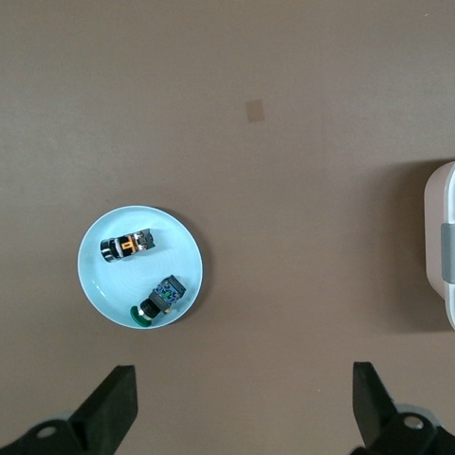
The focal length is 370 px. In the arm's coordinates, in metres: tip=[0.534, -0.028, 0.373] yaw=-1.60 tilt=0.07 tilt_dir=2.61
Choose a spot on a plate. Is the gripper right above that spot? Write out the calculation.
Plate: pixel (183, 255)
Spot straight below the gripper: (272, 234)
Error right in the picture ≈ -0.132 m
Error up in the picture ≈ -0.028 m
Picture right, in the arm's axes = (cos(yaw), sin(yaw)) = (cos(-1.60), sin(-1.60)) = (-0.029, -1.000)
Picture up, in the arm's axes = (-sin(yaw), cos(yaw)) = (1.000, -0.029)
Move = error right · picture right + error up · picture up = -0.132 · (-0.029, -1.000) + (-0.028) · (1.000, -0.029) = (-0.024, 0.133) m
Goal = tip + move = (0.534, -0.028) + (-0.024, 0.133) = (0.510, 0.105) m
Distance to move = √((-0.024)² + 0.133²) = 0.135 m
Lined up (within 0.02 m)? 0.135 ≥ 0.02, so no
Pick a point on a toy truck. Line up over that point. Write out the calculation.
Toy truck: pixel (128, 245)
Spot straight below the gripper: (272, 234)
Error right in the picture ≈ -0.200 m
Error up in the picture ≈ -0.006 m
Picture right, in the arm's axes = (cos(yaw), sin(yaw)) = (cos(-1.60), sin(-1.60)) = (-0.029, -1.000)
Picture up, in the arm's axes = (-sin(yaw), cos(yaw)) = (1.000, -0.029)
Move = error right · picture right + error up · picture up = -0.200 · (-0.029, -1.000) + (-0.006) · (1.000, -0.029) = (0.000, 0.200) m
Goal = tip + move = (0.534, -0.028) + (0.000, 0.200) = (0.534, 0.172) m
Distance to move = √(0.000² + 0.200²) = 0.200 m
Lined up before the move (within 0.02 m)? 0.200 ≥ 0.02, so no
